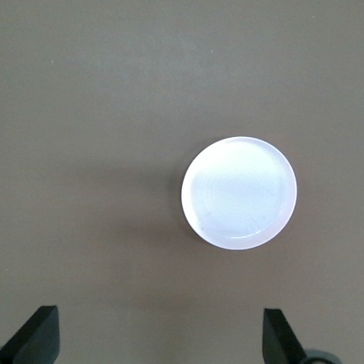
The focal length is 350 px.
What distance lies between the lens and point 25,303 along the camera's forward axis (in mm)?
600

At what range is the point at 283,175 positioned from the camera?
22.02 inches

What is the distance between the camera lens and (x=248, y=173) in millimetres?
562

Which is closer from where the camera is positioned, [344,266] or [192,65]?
[192,65]

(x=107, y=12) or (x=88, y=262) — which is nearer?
(x=107, y=12)

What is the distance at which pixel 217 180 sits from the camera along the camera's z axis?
564 millimetres

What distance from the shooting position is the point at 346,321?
0.62m

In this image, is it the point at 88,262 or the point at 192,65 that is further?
the point at 88,262

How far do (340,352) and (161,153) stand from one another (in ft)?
1.62

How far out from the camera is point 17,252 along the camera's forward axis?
582 mm

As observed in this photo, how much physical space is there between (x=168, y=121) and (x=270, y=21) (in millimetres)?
214

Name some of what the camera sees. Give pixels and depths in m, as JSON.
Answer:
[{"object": "plate", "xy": [238, 191], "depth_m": 0.568}]

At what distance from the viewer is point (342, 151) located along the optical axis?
56.2 cm

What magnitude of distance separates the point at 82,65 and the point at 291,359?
20.19 inches

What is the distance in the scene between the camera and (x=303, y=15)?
523 millimetres

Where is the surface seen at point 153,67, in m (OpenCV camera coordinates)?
(-0.043, -0.174, 0.532)

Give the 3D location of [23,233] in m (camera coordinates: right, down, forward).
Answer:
(-0.263, 0.086, 0.576)

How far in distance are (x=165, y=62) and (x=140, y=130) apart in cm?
10.9
